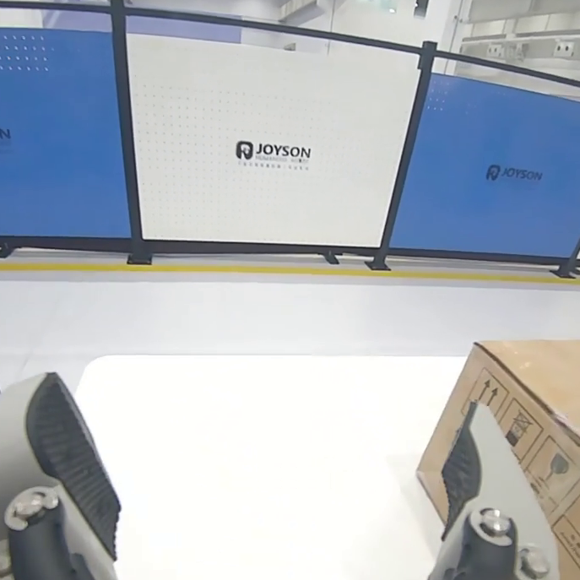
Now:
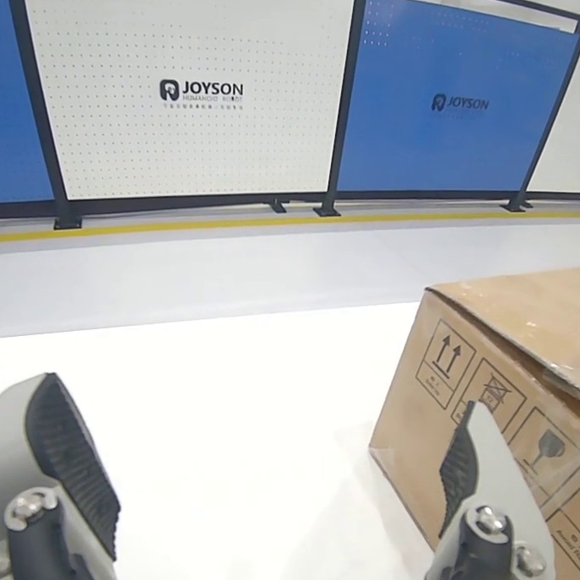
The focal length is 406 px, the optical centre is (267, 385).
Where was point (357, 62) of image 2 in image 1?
[417, 132]
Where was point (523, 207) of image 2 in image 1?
[573, 273]
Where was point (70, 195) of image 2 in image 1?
[145, 235]
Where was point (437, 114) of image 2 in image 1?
[491, 183]
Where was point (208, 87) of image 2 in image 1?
[279, 149]
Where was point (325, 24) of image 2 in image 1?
[390, 98]
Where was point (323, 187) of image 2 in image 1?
[376, 243]
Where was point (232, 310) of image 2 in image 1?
[282, 350]
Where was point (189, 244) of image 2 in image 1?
[246, 286]
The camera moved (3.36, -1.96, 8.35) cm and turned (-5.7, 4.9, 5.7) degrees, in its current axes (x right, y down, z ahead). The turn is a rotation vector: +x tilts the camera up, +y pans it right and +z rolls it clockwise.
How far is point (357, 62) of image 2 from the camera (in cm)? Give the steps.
In image 1: (417, 132)
Lens distortion: too large to triangulate
Depth ≈ 194.5 cm
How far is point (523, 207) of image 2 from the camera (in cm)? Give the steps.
In image 1: (573, 273)
Lens distortion: too large to triangulate
Depth ≈ 279.3 cm
